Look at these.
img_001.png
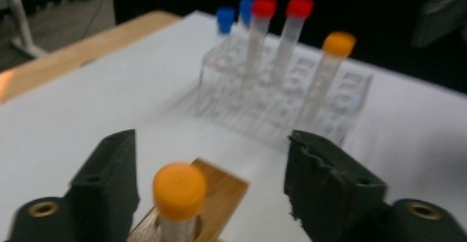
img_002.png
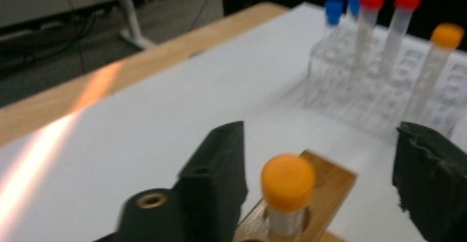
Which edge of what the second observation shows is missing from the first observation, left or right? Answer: Left.
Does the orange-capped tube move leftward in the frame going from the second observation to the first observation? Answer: Yes.
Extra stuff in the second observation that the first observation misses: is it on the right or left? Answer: Left.
